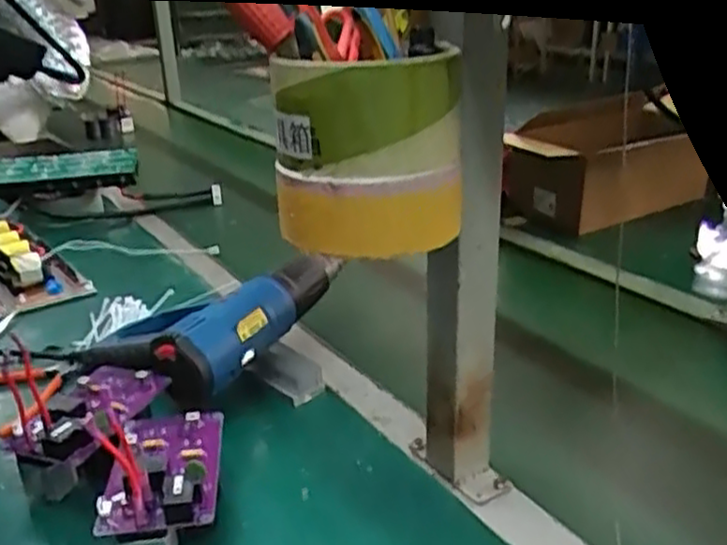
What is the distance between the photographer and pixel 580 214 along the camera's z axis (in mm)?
1202

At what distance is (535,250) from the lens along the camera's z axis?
3.649 ft

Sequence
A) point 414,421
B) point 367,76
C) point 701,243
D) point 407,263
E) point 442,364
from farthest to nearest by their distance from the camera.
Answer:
point 701,243 > point 407,263 > point 414,421 > point 442,364 > point 367,76

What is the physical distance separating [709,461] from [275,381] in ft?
1.36

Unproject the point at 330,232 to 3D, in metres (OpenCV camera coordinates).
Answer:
(-0.022, -0.026, 0.481)

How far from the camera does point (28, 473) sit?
664 millimetres

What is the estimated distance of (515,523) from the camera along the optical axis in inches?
23.67

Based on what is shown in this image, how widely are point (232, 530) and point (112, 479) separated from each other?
10.6 cm

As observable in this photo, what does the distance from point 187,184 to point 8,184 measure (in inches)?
12.40

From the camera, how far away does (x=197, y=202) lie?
1.42m

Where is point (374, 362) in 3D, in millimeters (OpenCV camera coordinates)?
(15, 124, 1018)

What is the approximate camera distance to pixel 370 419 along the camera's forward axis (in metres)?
0.74

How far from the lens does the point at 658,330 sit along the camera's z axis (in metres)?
0.93

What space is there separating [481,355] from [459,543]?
0.15 meters

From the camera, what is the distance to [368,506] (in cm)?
62.0

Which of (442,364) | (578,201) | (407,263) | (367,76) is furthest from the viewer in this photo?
(578,201)

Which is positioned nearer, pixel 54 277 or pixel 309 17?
pixel 309 17

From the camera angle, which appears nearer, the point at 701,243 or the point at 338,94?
the point at 338,94

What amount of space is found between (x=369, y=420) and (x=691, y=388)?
0.45 meters

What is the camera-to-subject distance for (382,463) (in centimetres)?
67.8

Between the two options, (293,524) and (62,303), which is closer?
(293,524)

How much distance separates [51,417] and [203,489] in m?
0.17

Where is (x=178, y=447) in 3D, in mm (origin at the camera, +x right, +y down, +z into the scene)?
(-154, 145, 616)
